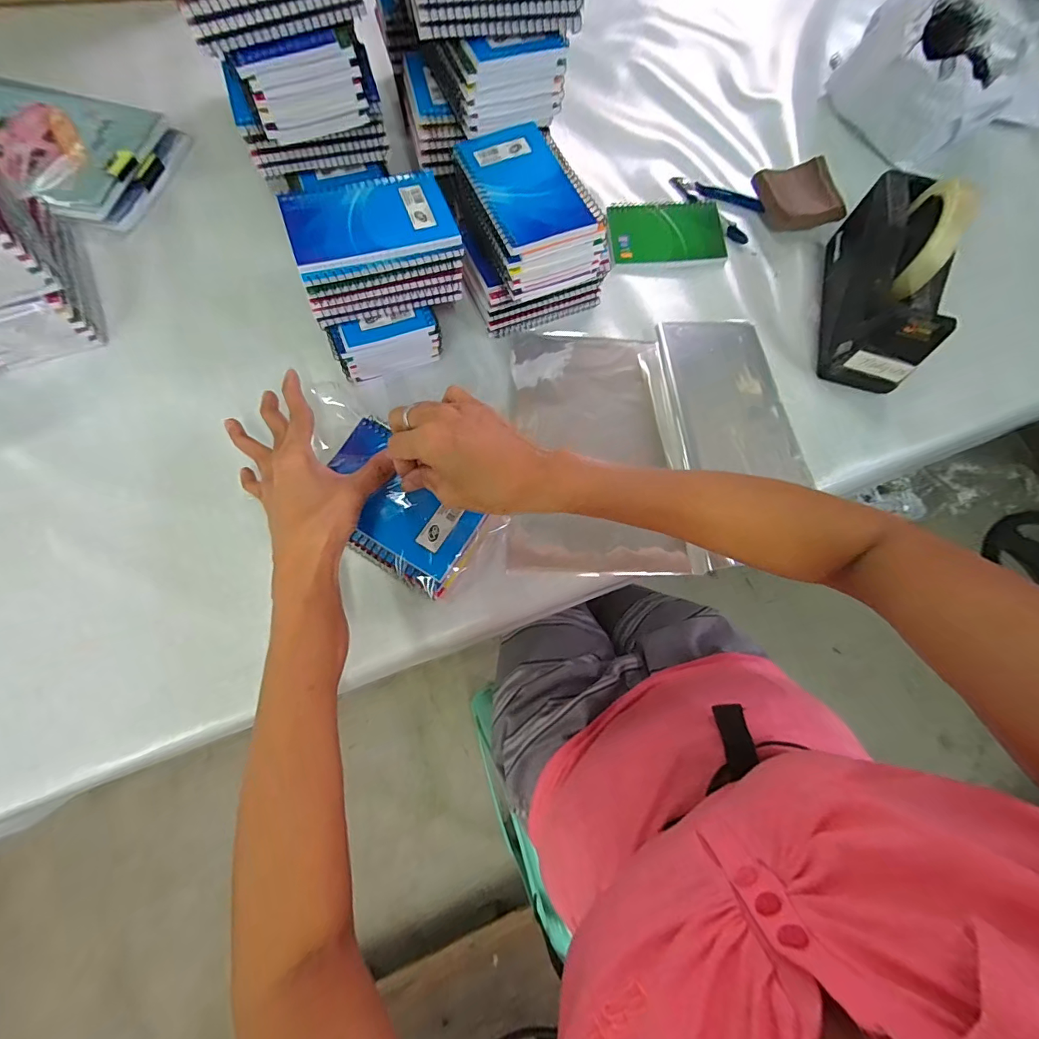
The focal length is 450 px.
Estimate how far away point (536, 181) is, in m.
0.383
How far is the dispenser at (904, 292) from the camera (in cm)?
44.5
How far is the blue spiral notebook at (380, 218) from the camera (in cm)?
36.7
